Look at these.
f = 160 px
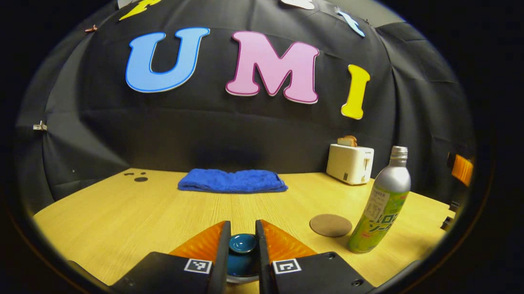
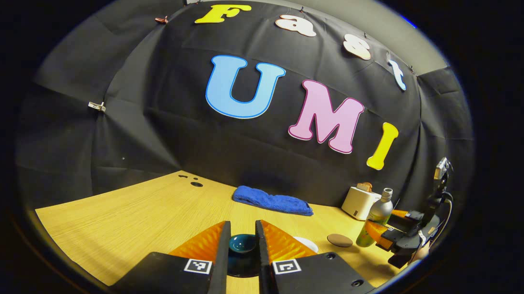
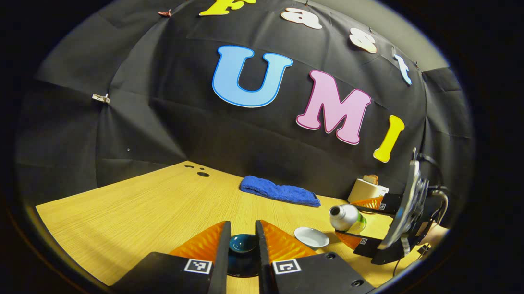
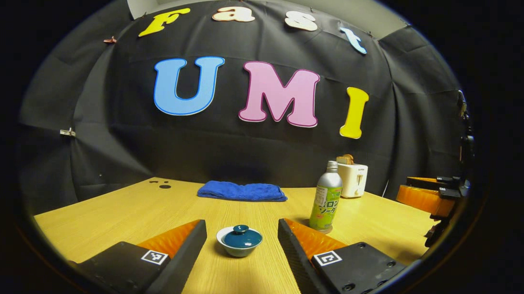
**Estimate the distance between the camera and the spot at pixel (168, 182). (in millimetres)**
652 millimetres, roughly.

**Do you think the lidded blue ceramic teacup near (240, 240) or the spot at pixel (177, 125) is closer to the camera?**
The lidded blue ceramic teacup near (240, 240), I think.

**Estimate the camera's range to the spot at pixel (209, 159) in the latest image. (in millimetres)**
That's 692 millimetres.

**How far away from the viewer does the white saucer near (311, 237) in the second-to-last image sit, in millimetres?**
Roughly 262 millimetres from the viewpoint.

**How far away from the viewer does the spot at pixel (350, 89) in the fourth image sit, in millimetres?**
Roughly 728 millimetres.

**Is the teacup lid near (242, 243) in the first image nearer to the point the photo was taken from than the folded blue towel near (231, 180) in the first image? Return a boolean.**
true

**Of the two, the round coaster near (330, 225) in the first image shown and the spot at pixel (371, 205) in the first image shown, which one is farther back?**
The round coaster near (330, 225) in the first image shown is the more distant one.

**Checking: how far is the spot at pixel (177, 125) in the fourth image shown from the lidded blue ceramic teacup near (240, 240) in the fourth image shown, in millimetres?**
Approximately 626 millimetres.

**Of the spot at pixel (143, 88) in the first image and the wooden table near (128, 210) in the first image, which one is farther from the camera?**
Looks like the spot at pixel (143, 88) in the first image.

